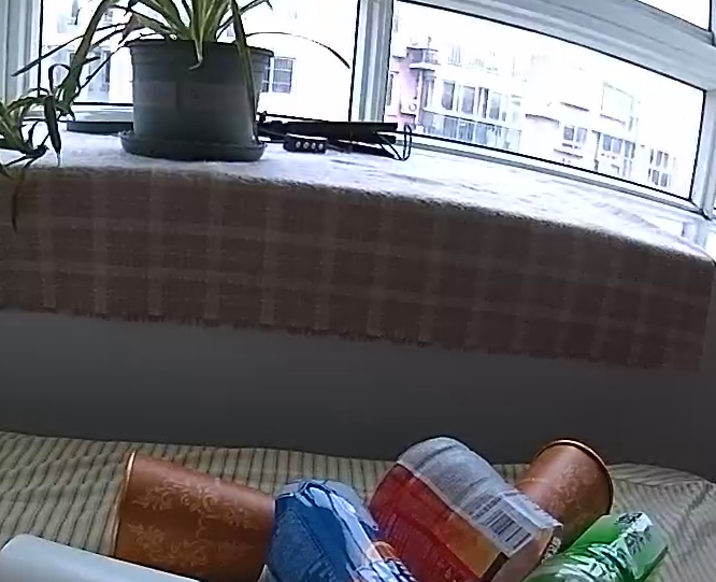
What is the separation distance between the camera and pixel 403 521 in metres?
0.355

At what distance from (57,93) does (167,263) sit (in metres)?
0.170

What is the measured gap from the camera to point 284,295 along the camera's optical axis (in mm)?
570

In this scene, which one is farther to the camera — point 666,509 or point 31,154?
point 666,509

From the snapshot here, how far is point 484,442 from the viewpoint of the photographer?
2.125ft

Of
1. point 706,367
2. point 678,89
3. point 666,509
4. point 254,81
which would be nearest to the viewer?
point 666,509

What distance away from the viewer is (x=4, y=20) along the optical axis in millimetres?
1052

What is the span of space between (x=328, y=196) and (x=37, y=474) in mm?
321

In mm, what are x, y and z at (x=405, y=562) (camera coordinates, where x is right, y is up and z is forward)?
(32, -147, 349)

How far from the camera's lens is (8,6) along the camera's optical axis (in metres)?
1.048

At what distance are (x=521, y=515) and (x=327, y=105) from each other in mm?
1105

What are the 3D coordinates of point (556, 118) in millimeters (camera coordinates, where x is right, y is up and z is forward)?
(461, 389, 1421)

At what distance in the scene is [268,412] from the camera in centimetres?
59.2

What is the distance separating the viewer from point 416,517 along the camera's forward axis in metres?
0.351

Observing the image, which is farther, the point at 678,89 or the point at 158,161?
the point at 678,89

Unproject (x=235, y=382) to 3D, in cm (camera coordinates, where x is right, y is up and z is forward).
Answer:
(-10.8, -8.1, 58.0)

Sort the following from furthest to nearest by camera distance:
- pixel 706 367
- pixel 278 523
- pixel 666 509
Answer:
pixel 706 367 → pixel 666 509 → pixel 278 523

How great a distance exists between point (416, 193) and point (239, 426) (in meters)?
0.264

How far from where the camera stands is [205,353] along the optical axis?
567mm

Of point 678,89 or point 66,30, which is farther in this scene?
point 678,89

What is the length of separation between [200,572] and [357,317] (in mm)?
306

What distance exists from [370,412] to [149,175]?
0.950 feet

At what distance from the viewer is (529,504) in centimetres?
35.3
